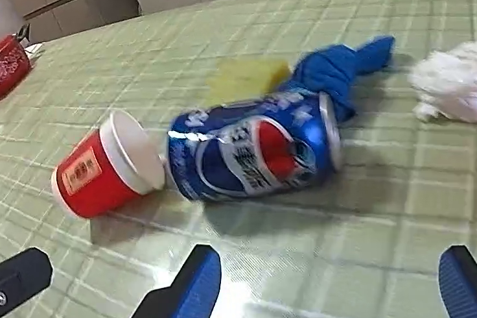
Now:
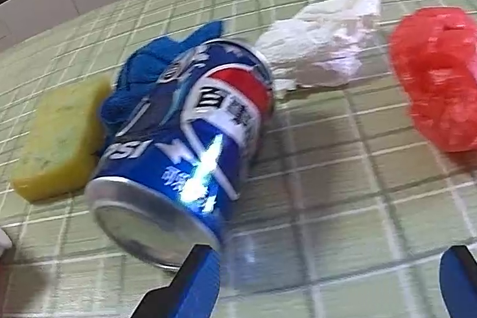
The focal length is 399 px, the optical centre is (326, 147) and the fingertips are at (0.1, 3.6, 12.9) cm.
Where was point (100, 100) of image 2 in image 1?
[276, 81]
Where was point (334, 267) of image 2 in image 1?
[412, 265]
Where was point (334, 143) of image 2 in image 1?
[451, 169]
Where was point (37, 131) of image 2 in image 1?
[216, 89]
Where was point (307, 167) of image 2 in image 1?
[423, 182]
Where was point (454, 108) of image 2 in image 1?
out of view
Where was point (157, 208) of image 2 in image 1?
[288, 190]
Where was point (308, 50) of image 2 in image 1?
[453, 87]
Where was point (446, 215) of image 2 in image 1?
out of view
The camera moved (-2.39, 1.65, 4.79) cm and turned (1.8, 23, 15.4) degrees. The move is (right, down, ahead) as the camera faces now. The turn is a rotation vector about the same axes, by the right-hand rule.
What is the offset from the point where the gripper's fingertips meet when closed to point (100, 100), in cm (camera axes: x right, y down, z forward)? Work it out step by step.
Same point in image 1: (276, 81)
Lens distortion: too large to triangulate
Depth ≈ 24.6 cm
Right of the camera ≈ -15.9 cm
Down from the camera ≈ -3.3 cm
From the fingertips = (right, down, depth) − fingertips = (-15.9, -3.3, 24.6) − (0.1, 3.6, 12.9) = (-16.0, -6.9, 11.7) cm
Between the fingers? no
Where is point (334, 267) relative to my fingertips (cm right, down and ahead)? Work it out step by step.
Same point in image 1: (412, 265)
Lens distortion: too large to triangulate
Depth ≈ 16.3 cm
Right of the camera = (x − centre x) × depth ÷ focal length = (334 − 326) × 16.3 ÷ 399 = 0.3 cm
Down from the camera = (y − centre y) × depth ÷ focal length = (267 − 147) × 16.3 ÷ 399 = 4.9 cm
From the fingertips = (right, down, depth) − fingertips = (0.3, 4.9, 16.3) − (0.1, 3.6, 12.9) = (0.2, 1.3, 3.4) cm
Between the fingers? no
